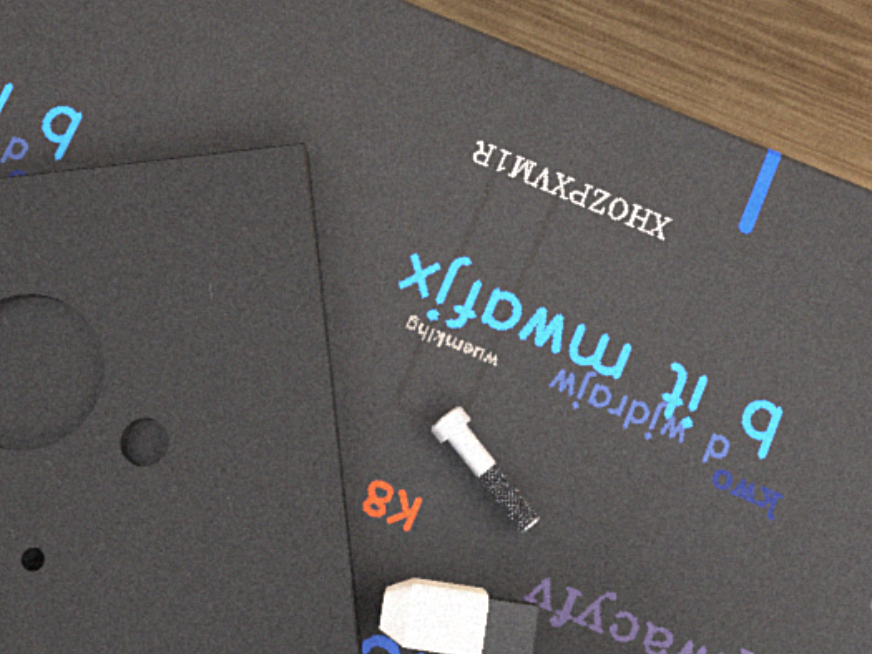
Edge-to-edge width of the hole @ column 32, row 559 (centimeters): 0.6
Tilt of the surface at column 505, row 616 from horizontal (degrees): 0
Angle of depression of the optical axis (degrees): 81
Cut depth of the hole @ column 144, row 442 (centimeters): 0.6
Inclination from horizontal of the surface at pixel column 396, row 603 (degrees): 34
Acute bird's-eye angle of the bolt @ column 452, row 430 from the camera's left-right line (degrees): 52
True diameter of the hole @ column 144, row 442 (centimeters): 1.2
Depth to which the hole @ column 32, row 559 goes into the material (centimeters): 0.8
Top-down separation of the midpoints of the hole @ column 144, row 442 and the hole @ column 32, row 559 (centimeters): 3.7
